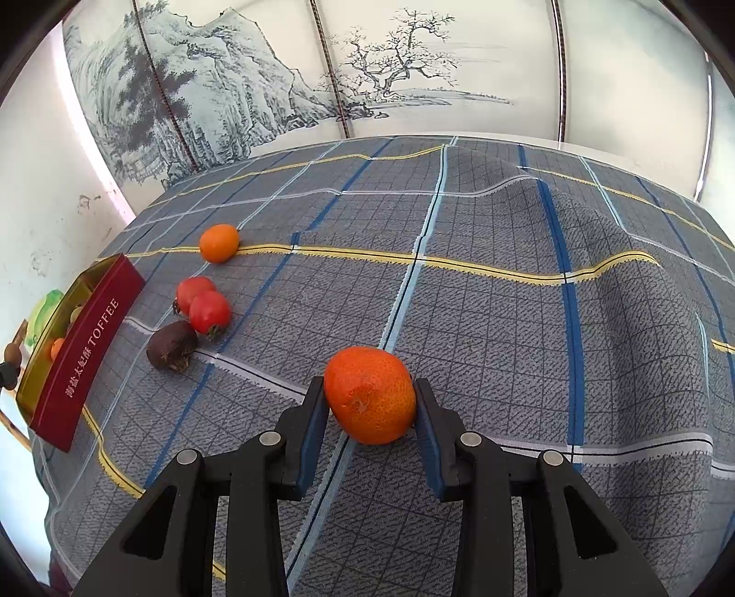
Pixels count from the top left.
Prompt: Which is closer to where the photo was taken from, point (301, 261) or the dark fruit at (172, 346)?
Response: Closer: the dark fruit at (172, 346)

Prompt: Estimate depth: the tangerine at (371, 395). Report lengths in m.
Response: The camera is 0.094 m from the tangerine at (371, 395).

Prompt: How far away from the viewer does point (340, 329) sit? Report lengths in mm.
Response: About 163 mm.

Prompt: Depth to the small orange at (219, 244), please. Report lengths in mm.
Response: Maybe 226 mm.

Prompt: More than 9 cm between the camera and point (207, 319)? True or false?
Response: true

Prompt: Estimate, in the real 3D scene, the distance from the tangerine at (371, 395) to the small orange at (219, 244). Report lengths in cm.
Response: Roughly 20.9 cm.

